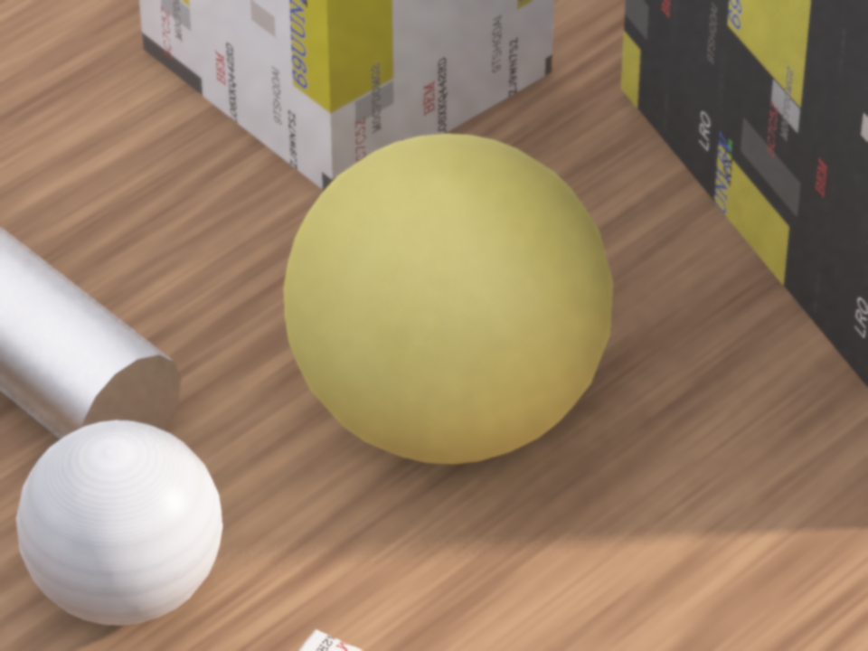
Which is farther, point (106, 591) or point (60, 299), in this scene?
point (60, 299)

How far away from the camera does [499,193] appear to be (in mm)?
655

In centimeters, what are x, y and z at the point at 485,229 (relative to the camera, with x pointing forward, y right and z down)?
(65.0, 1.0, -1.9)

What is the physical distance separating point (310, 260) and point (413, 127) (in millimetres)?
103

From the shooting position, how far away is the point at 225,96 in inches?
30.23

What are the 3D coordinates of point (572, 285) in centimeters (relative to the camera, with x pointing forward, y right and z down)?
(65.7, 2.7, -0.8)

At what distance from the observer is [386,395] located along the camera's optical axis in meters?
0.655

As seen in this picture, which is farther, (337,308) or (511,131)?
(511,131)

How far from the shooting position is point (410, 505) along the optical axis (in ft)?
2.245

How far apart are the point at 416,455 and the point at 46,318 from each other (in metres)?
0.082

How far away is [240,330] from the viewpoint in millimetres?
721

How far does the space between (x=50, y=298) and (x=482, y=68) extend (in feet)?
0.418

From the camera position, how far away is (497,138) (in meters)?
0.767

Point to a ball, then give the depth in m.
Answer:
[118, 523], 0.634 m

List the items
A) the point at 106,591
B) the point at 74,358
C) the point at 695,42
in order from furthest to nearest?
the point at 695,42, the point at 74,358, the point at 106,591

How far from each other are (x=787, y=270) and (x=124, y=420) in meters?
0.149

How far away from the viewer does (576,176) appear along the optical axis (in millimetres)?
757

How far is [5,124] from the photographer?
0.771 metres
